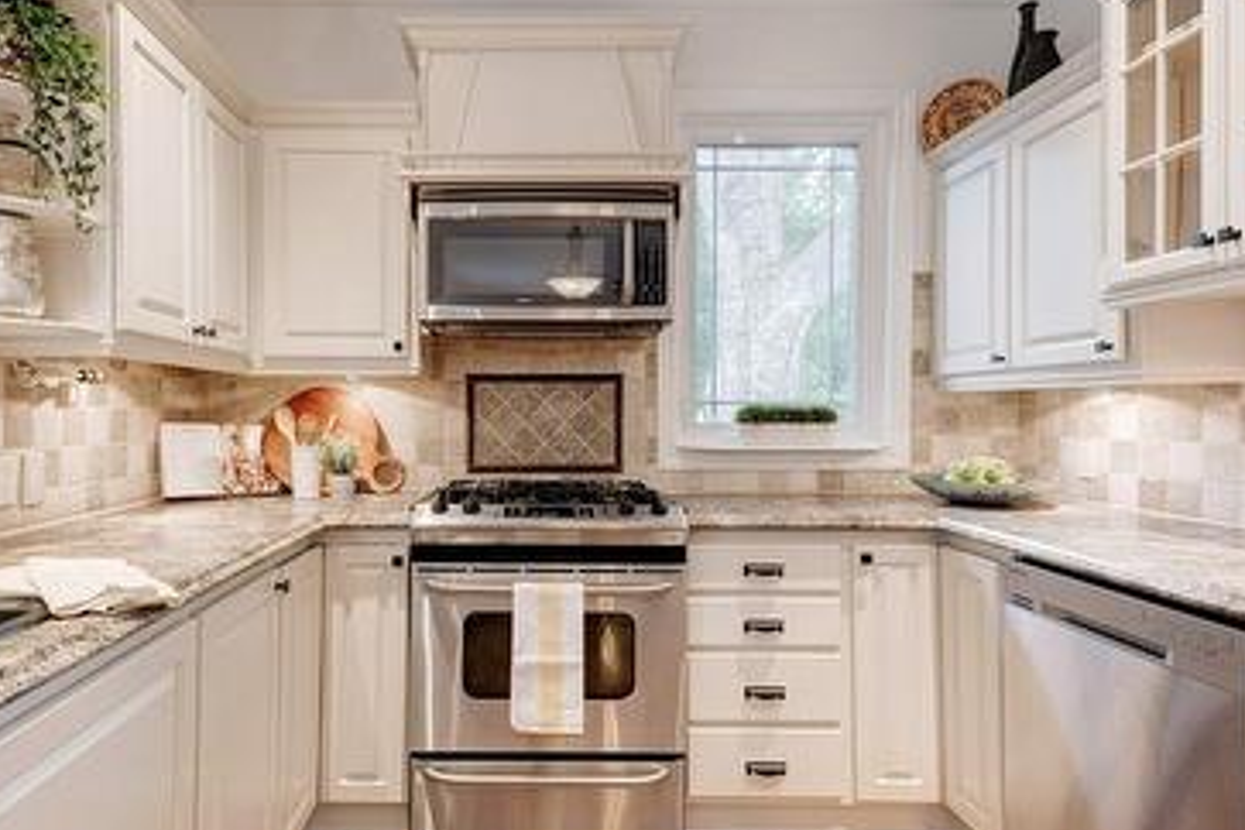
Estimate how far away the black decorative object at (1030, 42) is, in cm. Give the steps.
Edges: (1029, 0), (1014, 96)
True size ~ 30.4 cm
Size in the image = sqrt((1029 - 1014)**2 + (96 - 0)**2) = 97 px
Focal length ~ 880 px
Distance from the camera = focal length * true size / size in the image = 880 * 30.4 / 97 = 275.8 cm
